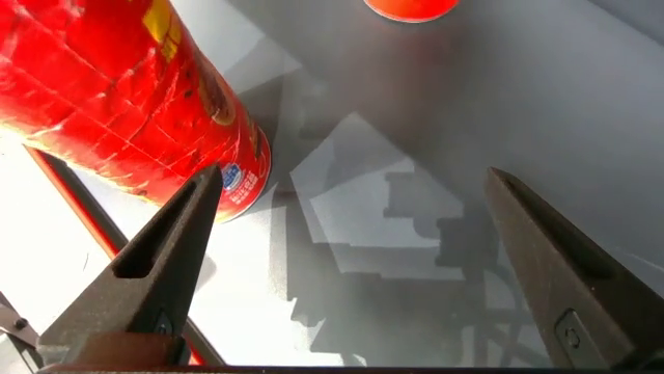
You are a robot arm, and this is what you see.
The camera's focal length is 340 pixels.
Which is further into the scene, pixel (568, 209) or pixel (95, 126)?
Pixel (568, 209), by depth.
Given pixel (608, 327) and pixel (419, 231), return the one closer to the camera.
Should be pixel (608, 327).
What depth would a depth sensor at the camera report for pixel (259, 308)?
Somewhere near 18.0 centimetres.
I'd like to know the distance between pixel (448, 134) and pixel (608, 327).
I'd say 15.2 centimetres.
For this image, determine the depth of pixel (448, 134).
20.6 centimetres.
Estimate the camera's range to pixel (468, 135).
Depth: 20.6 centimetres.
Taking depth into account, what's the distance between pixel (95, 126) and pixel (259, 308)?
My estimate is 12.3 centimetres.
